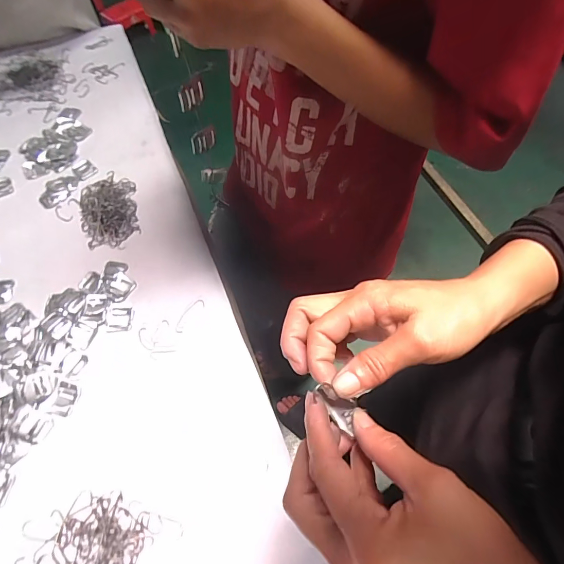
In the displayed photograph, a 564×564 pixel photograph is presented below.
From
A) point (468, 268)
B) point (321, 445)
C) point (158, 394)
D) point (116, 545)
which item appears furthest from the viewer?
point (468, 268)

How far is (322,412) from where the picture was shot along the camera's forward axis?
20.3cm

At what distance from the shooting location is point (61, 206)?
557 mm

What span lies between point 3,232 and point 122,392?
0.314 m

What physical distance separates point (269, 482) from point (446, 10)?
1.374 ft

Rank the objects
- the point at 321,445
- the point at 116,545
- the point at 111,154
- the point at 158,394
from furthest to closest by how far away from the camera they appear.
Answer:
the point at 111,154 → the point at 158,394 → the point at 116,545 → the point at 321,445

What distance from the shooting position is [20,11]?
0.678 meters

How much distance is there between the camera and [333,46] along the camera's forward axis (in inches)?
11.32

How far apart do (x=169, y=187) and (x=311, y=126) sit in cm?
27.5

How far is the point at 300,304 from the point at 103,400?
0.296m

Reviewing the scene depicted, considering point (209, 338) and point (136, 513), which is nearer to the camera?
point (136, 513)

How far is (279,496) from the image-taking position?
361 mm

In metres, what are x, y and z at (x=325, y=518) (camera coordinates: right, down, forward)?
(0.021, 0.112, 0.178)

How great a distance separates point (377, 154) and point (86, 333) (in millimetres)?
399

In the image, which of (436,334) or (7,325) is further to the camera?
(7,325)

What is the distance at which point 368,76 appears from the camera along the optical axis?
300 millimetres

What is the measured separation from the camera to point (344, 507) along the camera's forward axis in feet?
0.545

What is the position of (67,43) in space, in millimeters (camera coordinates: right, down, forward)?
(-431, -479, 756)

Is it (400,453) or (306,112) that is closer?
(400,453)

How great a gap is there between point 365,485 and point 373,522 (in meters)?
0.053

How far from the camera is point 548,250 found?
0.240m

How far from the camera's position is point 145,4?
10.80 inches

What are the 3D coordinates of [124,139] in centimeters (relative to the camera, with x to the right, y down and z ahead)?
(-26.4, -23.9, 63.0)
